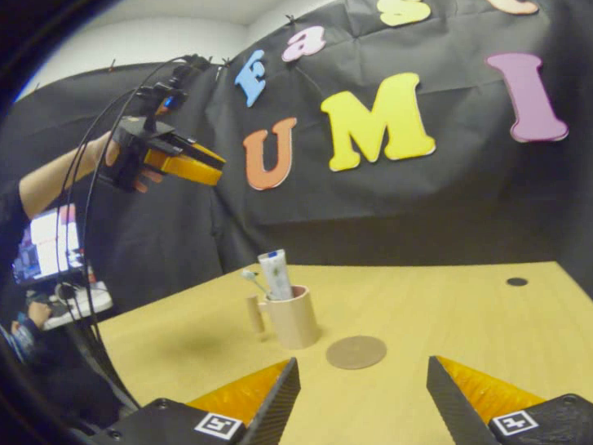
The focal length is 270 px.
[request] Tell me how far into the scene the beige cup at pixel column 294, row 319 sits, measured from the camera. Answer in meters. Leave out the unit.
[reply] 0.385
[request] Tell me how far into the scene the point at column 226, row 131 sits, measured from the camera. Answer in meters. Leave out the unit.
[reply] 1.285
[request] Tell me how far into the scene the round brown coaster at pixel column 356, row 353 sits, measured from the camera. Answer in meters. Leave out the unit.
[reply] 0.330
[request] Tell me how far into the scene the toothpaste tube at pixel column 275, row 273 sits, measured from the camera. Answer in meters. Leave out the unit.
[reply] 0.416
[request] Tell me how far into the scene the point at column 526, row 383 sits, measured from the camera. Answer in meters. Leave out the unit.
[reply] 0.145
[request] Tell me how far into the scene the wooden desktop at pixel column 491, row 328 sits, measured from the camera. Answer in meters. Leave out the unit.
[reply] 0.280
